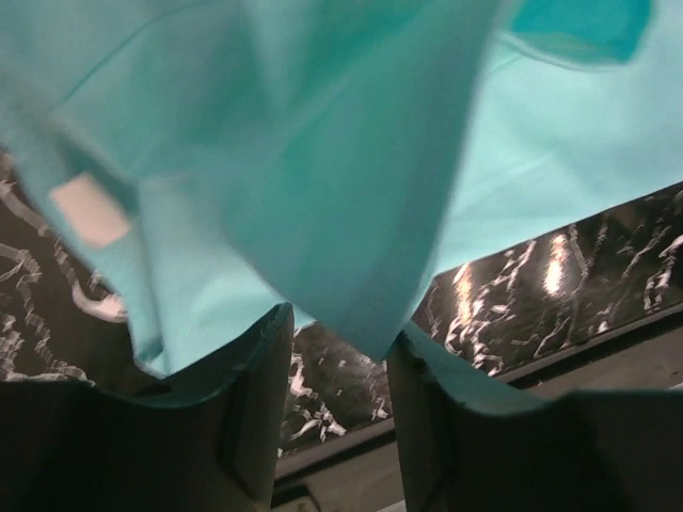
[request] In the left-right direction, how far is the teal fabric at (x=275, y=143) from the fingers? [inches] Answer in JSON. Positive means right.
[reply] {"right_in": -0.9}
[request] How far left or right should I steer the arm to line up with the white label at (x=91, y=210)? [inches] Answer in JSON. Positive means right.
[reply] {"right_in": -3.3}
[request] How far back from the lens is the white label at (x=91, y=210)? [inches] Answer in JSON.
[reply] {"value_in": 5.5}
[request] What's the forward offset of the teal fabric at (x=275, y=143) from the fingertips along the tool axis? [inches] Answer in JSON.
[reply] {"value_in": 2.0}
